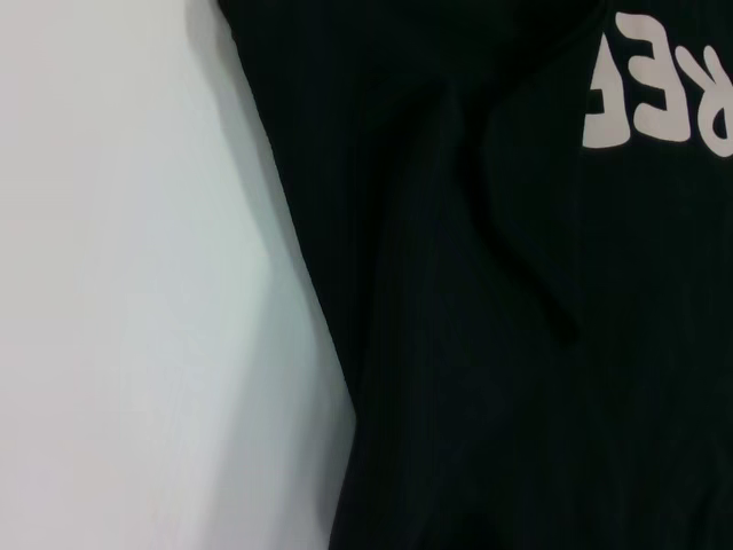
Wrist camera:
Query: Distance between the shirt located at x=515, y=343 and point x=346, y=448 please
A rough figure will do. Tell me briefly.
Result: Straight-line distance, the shirt located at x=515, y=343 to point x=346, y=448: 6 centimeters.
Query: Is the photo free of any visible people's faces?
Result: Yes, no faces can be seen in the photo.
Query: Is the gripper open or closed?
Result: Can't tell; no gripper visible
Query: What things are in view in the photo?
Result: A dark garment with pale printed lettering lies against a plain white surface.
